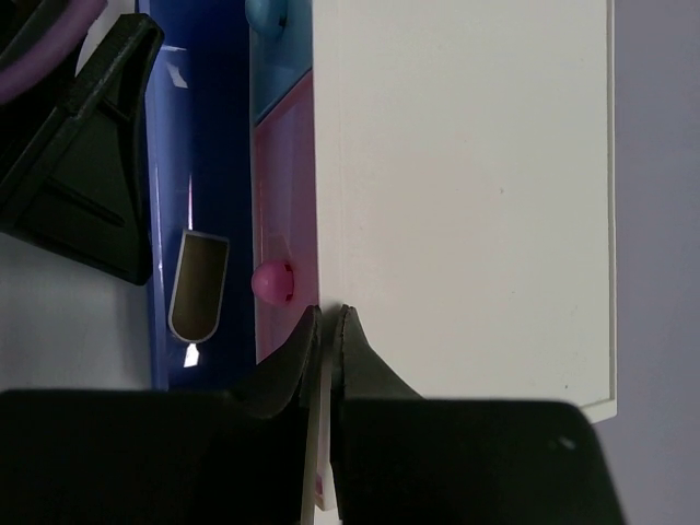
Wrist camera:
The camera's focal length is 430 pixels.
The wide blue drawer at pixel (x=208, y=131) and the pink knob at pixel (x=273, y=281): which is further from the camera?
The wide blue drawer is deeper.
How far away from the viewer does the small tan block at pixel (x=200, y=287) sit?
I'd estimate 26.8 cm.
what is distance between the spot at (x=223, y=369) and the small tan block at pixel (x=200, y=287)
5.4 cm or so.
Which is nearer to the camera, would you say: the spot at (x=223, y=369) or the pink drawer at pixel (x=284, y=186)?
It's the pink drawer at pixel (x=284, y=186).
